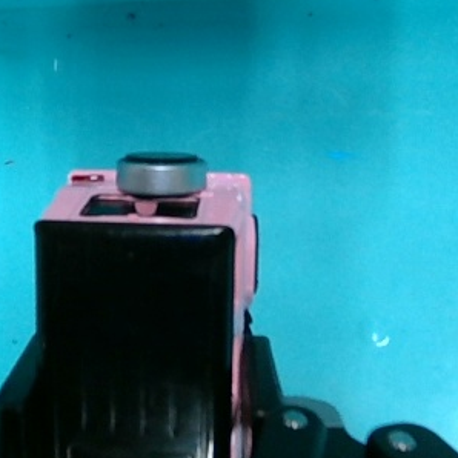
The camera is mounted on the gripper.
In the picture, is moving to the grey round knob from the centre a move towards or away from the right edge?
away from
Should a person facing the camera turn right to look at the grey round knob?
yes
